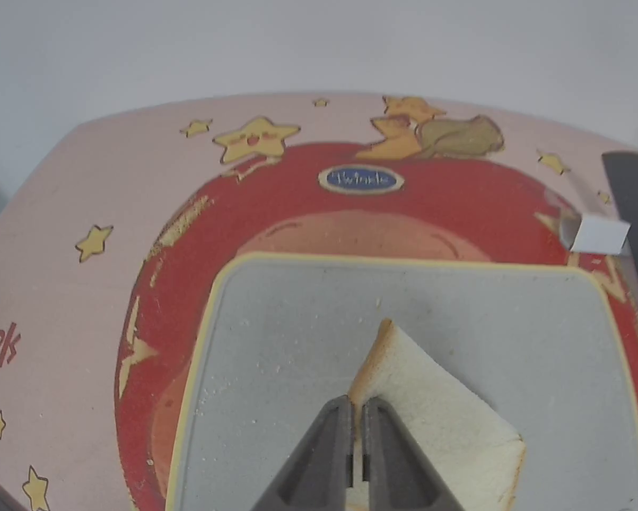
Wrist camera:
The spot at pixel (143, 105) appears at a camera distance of 34.3 cm.
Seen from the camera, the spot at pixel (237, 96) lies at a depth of 33.4 cm.
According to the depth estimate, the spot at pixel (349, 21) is 28.3 cm from the camera.
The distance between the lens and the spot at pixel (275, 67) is 32.2 cm.
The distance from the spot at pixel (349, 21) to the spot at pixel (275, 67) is 11.0 cm.
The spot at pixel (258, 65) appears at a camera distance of 32.1 cm.
